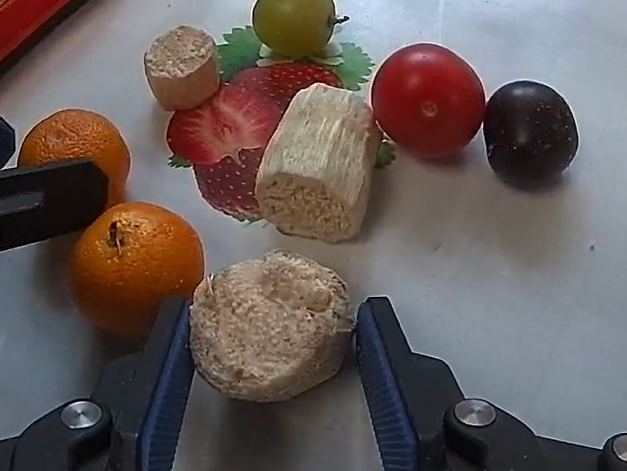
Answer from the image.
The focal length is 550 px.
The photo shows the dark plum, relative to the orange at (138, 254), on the right.
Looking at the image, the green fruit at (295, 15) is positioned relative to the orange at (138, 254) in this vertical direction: up.
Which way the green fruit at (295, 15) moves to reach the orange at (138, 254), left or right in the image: left.
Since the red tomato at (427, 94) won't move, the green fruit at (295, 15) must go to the right in the image to meet it.
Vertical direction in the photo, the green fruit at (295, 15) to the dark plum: down.
